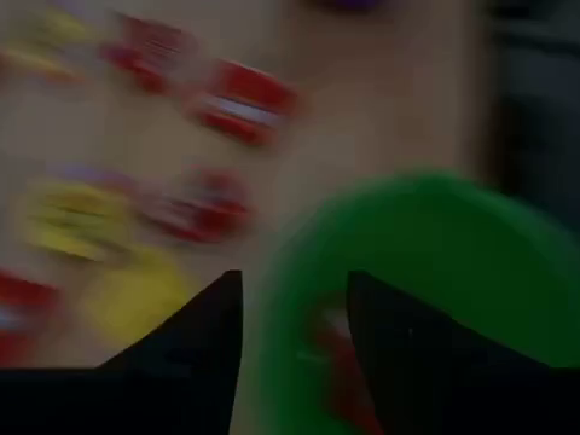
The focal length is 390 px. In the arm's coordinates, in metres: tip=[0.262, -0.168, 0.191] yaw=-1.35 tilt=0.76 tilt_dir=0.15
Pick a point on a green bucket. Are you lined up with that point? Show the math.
Green bucket: pixel (440, 236)
Where the gripper would land if lowered vertically: (275, 325)
Offset right in the image ≈ 0.087 m
Offset up in the image ≈ 0.047 m
Image right, in the arm's axes = (cos(yaw), sin(yaw)) = (cos(-1.35), sin(-1.35)) = (0.219, -0.976)
Image up, in the arm's axes = (-sin(yaw), cos(yaw)) = (0.976, 0.219)
Move = offset right × image right + offset up × image up = 0.087 × (0.219, -0.976) + 0.047 × (0.976, 0.219) = (0.065, -0.075) m
New position = tip + move = (0.262, -0.168) + (0.065, -0.075) = (0.327, -0.243) m
Length of the move = √(0.065² + (-0.075)²) = 0.099 m
Lined up (within 0.02 m)? 0.099 ≥ 0.02, so no
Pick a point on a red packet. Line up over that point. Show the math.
Red packet: pixel (243, 106)
Where the gripper would land if lowered vertically: (275, 325)
Offset right in the image ≈ -0.016 m
Offset up in the image ≈ 0.208 m
Image right, in the arm's axes = (cos(yaw), sin(yaw)) = (cos(-1.35), sin(-1.35)) = (0.219, -0.976)
Image up, in the arm's axes = (-sin(yaw), cos(yaw)) = (0.976, 0.219)
Move = offset right × image right + offset up × image up = -0.016 × (0.219, -0.976) + 0.208 × (0.976, 0.219) = (0.200, 0.061) m
New position = tip + move = (0.262, -0.168) + (0.200, 0.061) = (0.462, -0.107) m
Length of the move = √(0.200² + 0.061²) = 0.209 m
Already lined up (within 0.02 m)? 0.209 ≥ 0.02, so no
